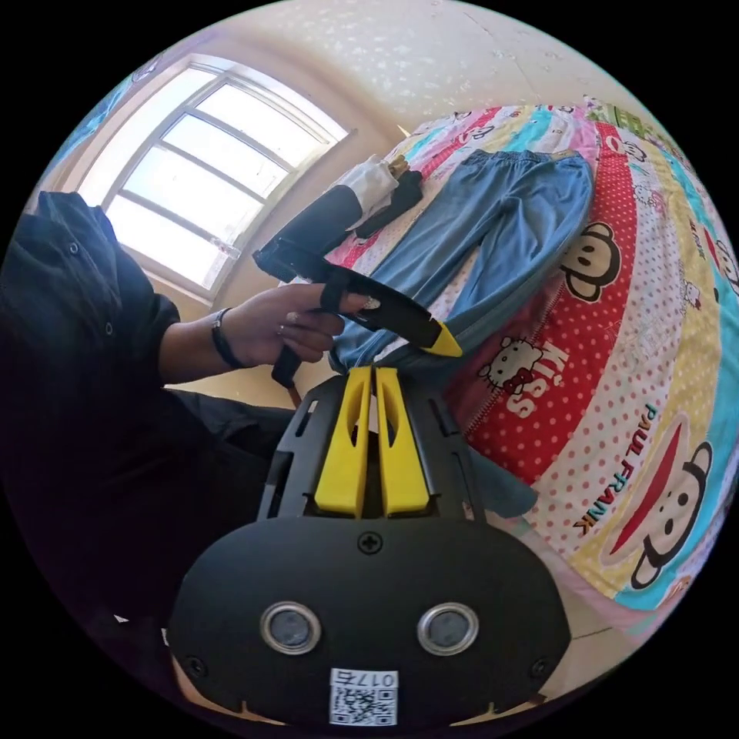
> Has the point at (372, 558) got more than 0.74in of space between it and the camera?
yes
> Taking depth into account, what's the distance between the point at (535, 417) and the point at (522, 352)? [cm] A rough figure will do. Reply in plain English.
As the crow flies, the point at (535, 417) to the point at (522, 352) is 9cm.
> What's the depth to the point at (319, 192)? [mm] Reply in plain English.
In camera coordinates, the point at (319, 192) has a depth of 1256mm.
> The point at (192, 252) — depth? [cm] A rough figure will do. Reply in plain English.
From the viewpoint of this photo, the point at (192, 252) is 115cm away.
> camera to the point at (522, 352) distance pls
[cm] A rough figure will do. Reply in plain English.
From the viewpoint of this photo, the point at (522, 352) is 26cm away.
